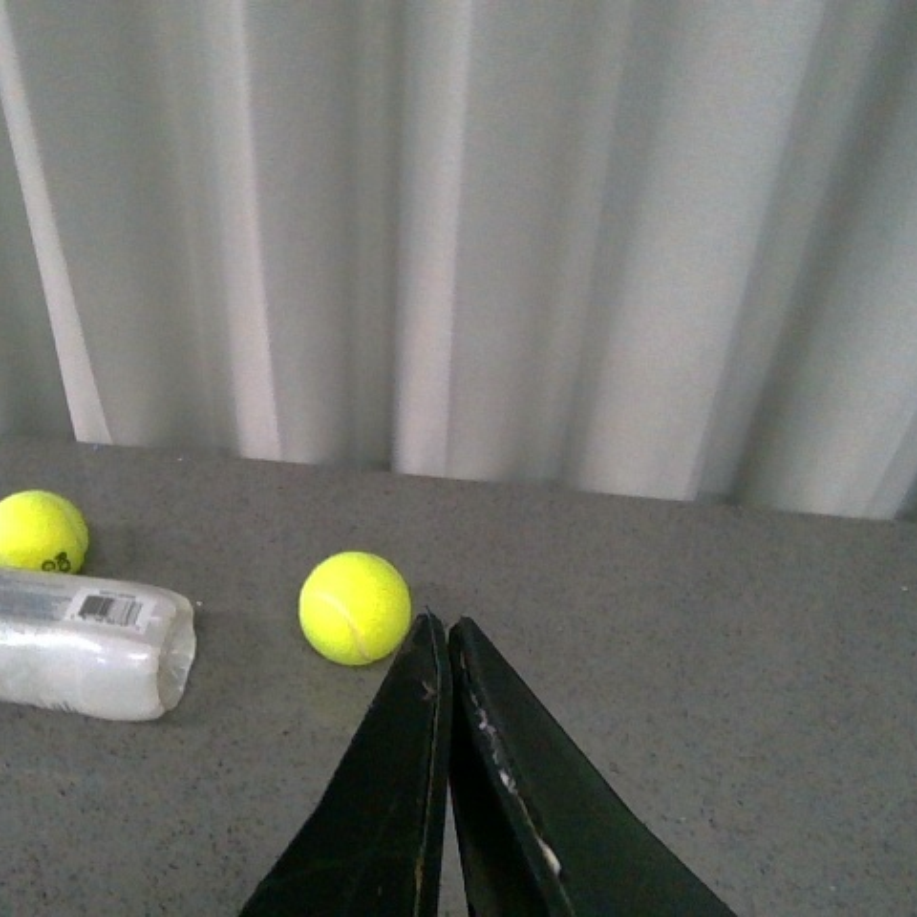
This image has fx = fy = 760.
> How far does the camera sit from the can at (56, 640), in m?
0.404 m
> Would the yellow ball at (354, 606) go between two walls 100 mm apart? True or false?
true
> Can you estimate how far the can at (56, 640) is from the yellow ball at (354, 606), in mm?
164 mm
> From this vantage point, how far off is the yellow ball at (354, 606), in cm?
44.6 cm
